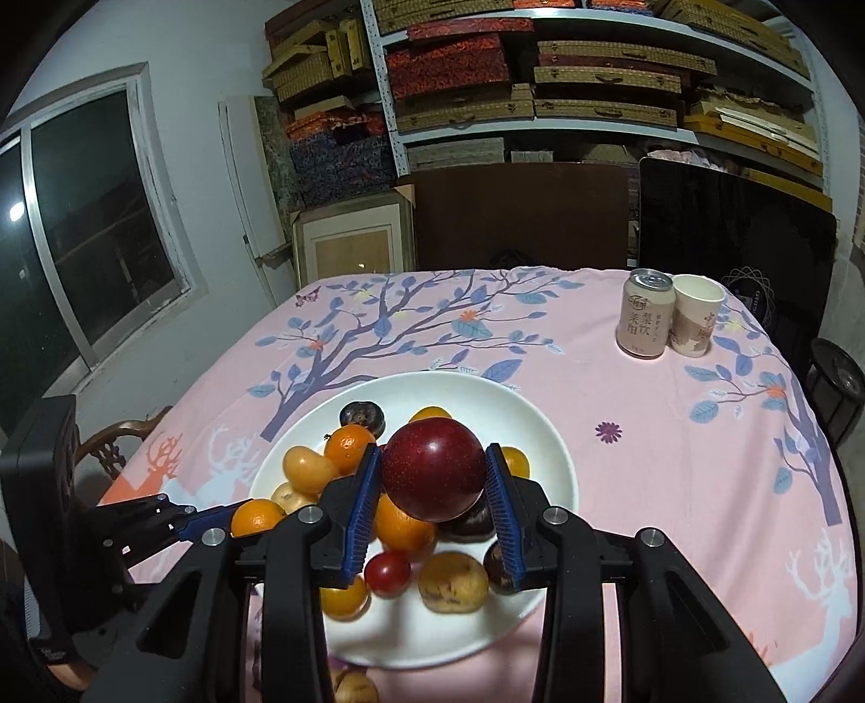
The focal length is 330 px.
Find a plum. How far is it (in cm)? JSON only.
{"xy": [434, 469], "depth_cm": 10.5}
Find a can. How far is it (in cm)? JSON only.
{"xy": [646, 314], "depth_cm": 30.3}
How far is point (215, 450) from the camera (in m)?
0.313
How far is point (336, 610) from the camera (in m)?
0.159
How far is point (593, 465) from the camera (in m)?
0.246
